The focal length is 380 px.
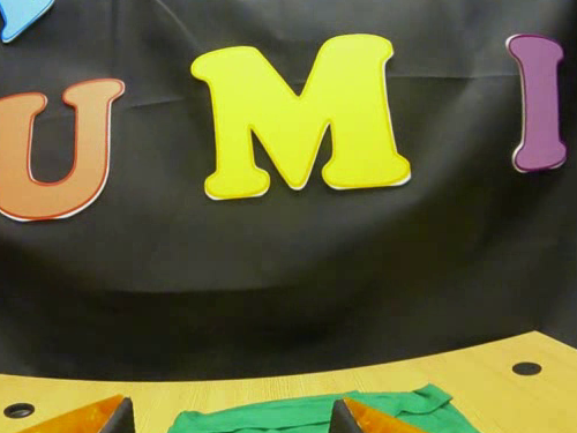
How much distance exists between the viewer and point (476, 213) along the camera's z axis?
623 mm

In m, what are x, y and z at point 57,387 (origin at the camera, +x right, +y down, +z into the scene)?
(-0.400, 0.342, 0.493)

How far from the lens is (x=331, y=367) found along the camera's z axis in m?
0.60

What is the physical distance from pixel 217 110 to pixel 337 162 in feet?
0.69

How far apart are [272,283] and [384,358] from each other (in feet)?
0.89

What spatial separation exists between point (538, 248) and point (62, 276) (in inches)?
35.73

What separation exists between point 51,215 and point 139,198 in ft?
0.52

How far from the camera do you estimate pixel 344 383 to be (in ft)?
1.74

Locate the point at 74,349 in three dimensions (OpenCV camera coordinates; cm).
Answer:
(-38.0, 27.1, 54.5)

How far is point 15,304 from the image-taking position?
0.52 meters

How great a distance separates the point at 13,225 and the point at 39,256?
0.266ft

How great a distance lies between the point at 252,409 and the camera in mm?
450

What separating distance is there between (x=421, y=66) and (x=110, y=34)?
55.3 centimetres

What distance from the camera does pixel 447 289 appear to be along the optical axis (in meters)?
0.63

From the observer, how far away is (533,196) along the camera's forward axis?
24.96 inches

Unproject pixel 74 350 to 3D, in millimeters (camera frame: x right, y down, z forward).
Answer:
(-381, 273, 545)

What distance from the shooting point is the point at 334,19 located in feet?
1.85

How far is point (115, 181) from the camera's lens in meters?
0.54
